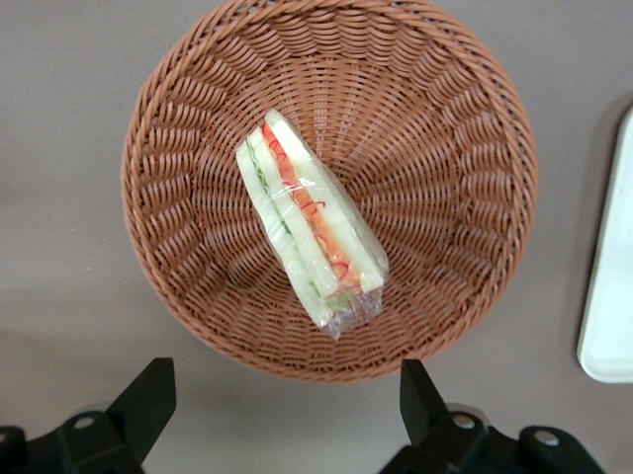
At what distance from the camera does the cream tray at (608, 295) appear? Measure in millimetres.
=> About 345 mm.
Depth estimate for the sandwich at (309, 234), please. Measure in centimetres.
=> About 22.9 cm.
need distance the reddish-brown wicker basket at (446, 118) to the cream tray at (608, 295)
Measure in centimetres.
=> About 22.7 cm.
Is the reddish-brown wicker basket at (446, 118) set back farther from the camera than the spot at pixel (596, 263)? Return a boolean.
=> False
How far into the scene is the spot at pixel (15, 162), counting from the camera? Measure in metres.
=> About 0.324 m.
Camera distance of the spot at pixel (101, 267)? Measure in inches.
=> About 14.0 in.
